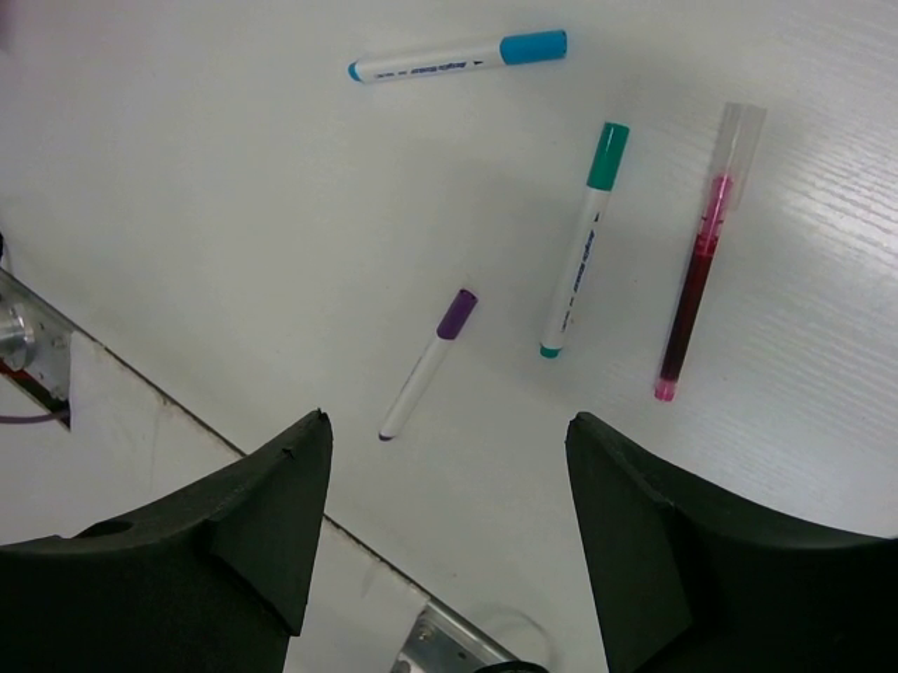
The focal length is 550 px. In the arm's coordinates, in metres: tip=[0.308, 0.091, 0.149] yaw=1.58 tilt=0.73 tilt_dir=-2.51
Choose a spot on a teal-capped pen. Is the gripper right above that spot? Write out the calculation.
Teal-capped pen: at (582, 246)
Where the gripper would land: (595, 305)
Offset right in the image ≈ -0.007 m
Offset up in the image ≈ 0.031 m
Image right, in the arm's axes = (cos(yaw), sin(yaw)) = (cos(1.58), sin(1.58)) = (-0.009, 1.000)
Image up, in the arm's axes = (-sin(yaw), cos(yaw)) = (-1.000, -0.009)
Move = offset right * image right + offset up * image up = -0.007 * (-0.009, 1.000) + 0.031 * (-1.000, -0.009) = (-0.031, -0.007) m
New position = tip + move = (0.308, 0.091) + (-0.031, -0.007) = (0.277, 0.084) m
Length of the move = sqrt((-0.031)^2 + (-0.007)^2) = 0.032 m
Lined up (within 0.02 m)? 0.032 >= 0.02, so no
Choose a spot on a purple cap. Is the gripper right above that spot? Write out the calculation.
Purple cap: at (458, 314)
Where the gripper would land: (595, 305)
Offset right in the image ≈ -0.078 m
Offset up in the image ≈ -0.012 m
Image right, in the arm's axes = (cos(yaw), sin(yaw)) = (cos(1.58), sin(1.58)) = (-0.009, 1.000)
Image up, in the arm's axes = (-sin(yaw), cos(yaw)) = (-1.000, -0.009)
Move = offset right * image right + offset up * image up = -0.078 * (-0.009, 1.000) + (-0.012) * (-1.000, -0.009) = (0.013, -0.078) m
New position = tip + move = (0.308, 0.091) + (0.013, -0.078) = (0.321, 0.013) m
Length of the move = sqrt(0.013^2 + (-0.078)^2) = 0.079 m
Lined up (within 0.02 m)? 0.079 >= 0.02, so no
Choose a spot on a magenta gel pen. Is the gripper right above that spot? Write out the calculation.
Magenta gel pen: at (698, 289)
Where the gripper would land: (595, 305)
Offset right in the image ≈ 0.049 m
Offset up in the image ≈ 0.014 m
Image right, in the arm's axes = (cos(yaw), sin(yaw)) = (cos(1.58), sin(1.58)) = (-0.009, 1.000)
Image up, in the arm's axes = (-sin(yaw), cos(yaw)) = (-1.000, -0.009)
Move = offset right * image right + offset up * image up = 0.049 * (-0.009, 1.000) + 0.014 * (-1.000, -0.009) = (-0.014, 0.049) m
New position = tip + move = (0.308, 0.091) + (-0.014, 0.049) = (0.294, 0.140) m
Length of the move = sqrt((-0.014)^2 + 0.049^2) = 0.051 m
Lined up (within 0.02 m)? 0.051 >= 0.02, so no
